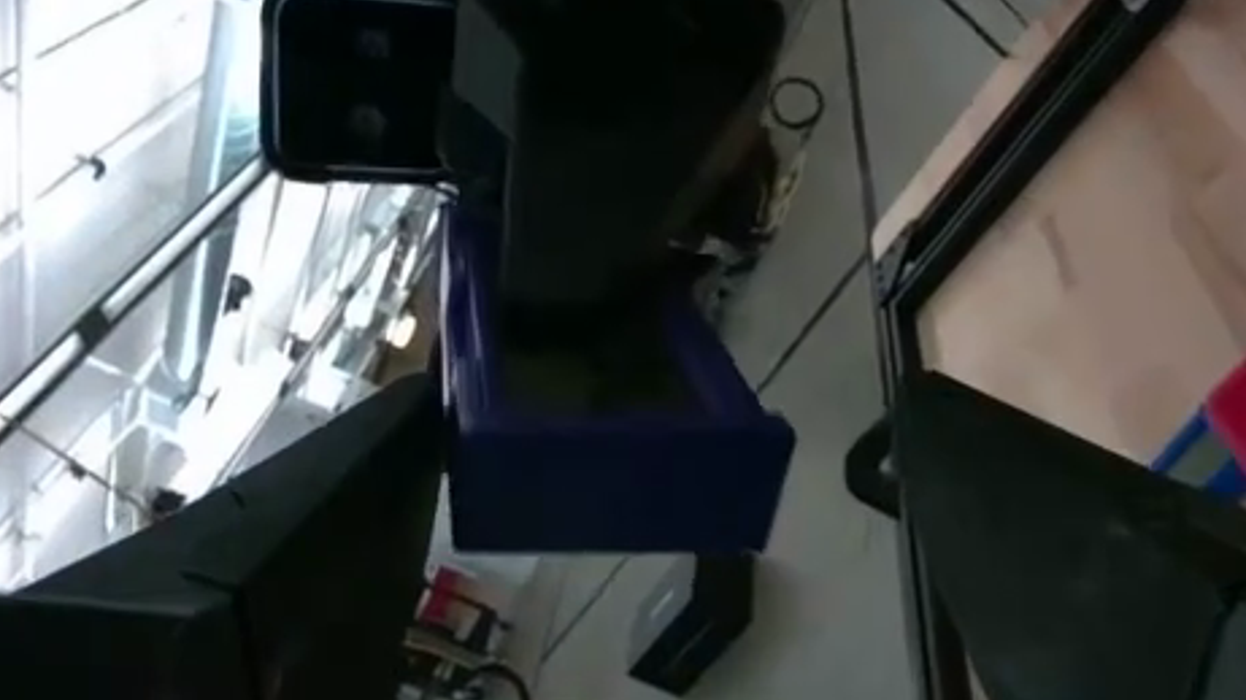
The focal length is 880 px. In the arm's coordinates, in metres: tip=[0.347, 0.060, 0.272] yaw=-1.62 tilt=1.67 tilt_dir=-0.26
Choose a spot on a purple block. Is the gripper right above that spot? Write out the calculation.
Purple block: pixel (614, 420)
Going straight down, the gripper lands at: (675, 404)
Error right in the image ≈ -0.001 m
Error up in the image ≈ -0.014 m
Image right, in the arm's axes = (cos(yaw), sin(yaw)) = (cos(-1.62), sin(-1.62)) = (-0.049, -0.999)
Image up, in the arm's axes = (-sin(yaw), cos(yaw)) = (0.999, -0.049)
Move = error right × image right + error up × image up = -0.001 × (-0.049, -0.999) + (-0.014) × (0.999, -0.049) = (-0.014, 0.002) m
Target = tip + move = (0.347, 0.060) + (-0.014, 0.002) = (0.333, 0.062) m
Length of the move = √((-0.014)² + 0.002²) = 0.014 m
Lined up (within 0.02 m)? 0.014 < 0.02, so yes
